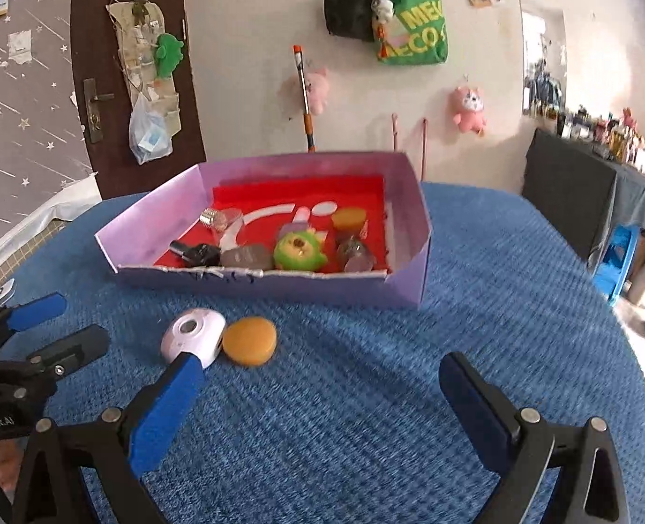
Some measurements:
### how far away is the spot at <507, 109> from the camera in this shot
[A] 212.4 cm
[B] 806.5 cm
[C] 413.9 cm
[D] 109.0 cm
D

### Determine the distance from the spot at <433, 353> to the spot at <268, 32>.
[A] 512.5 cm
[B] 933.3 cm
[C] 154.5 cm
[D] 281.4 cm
C

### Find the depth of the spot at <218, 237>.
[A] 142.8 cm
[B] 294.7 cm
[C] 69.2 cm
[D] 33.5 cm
D

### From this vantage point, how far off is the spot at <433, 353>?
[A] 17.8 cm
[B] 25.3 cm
A

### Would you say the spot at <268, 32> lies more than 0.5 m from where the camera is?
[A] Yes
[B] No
A

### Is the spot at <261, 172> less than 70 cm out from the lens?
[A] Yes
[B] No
A

